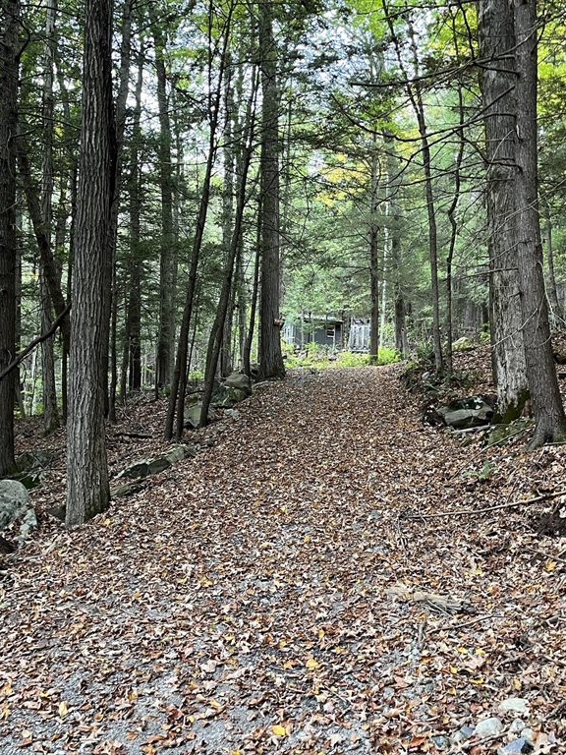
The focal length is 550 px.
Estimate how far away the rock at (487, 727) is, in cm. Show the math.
Edges: (473, 732), (504, 726)
Actual span ≈ 19.1 cm
Apparent span = √((504 − 473)² + (732 − 726)²) = 32 px
Distance from the camera = focal length × actual span ÷ apparent span = 550 × 19.1 ÷ 32 = 328.3 cm
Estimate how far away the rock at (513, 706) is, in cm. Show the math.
Edges: (498, 706), (529, 709)
Actual span ≈ 19.8 cm
Apparent span = √((529 − 498)² + (709 − 706)²) = 31 px
Distance from the camera = focal length × actual span ÷ apparent span = 550 × 19.8 ÷ 31 = 351.3 cm
